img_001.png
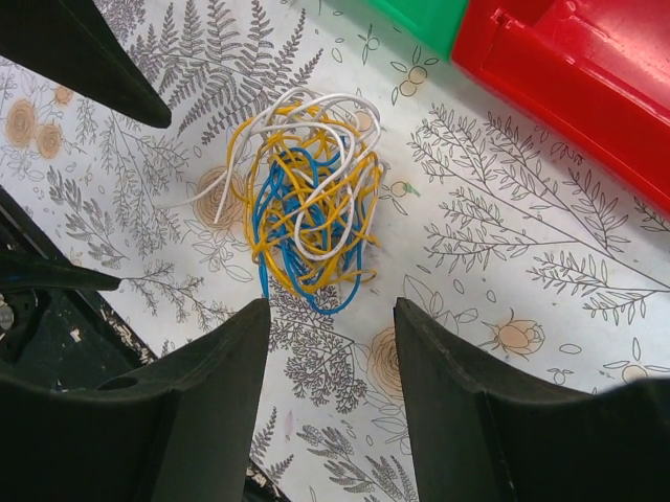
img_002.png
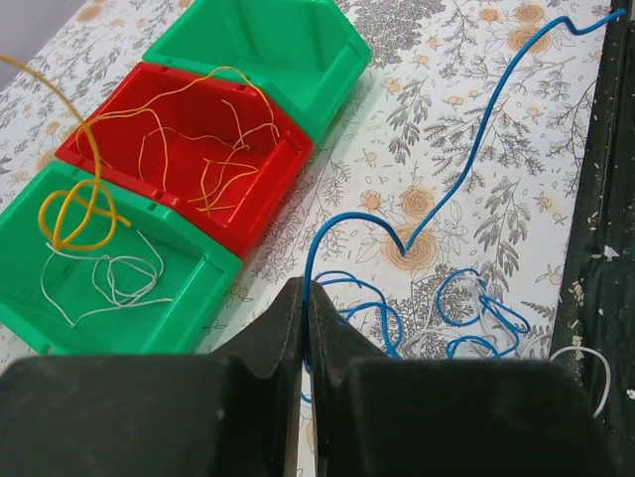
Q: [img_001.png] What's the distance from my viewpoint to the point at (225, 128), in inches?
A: 10.0 inches.
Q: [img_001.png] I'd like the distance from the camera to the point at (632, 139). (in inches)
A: 5.5 inches.
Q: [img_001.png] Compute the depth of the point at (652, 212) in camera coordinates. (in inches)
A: 6.7 inches.
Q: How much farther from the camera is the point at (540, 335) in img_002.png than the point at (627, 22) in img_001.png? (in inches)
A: 3.5 inches.
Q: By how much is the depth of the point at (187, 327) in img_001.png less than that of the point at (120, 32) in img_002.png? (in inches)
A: 11.0 inches.
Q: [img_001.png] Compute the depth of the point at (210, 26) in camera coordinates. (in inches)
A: 10.2 inches.
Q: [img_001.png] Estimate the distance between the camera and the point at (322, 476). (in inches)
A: 8.9 inches.
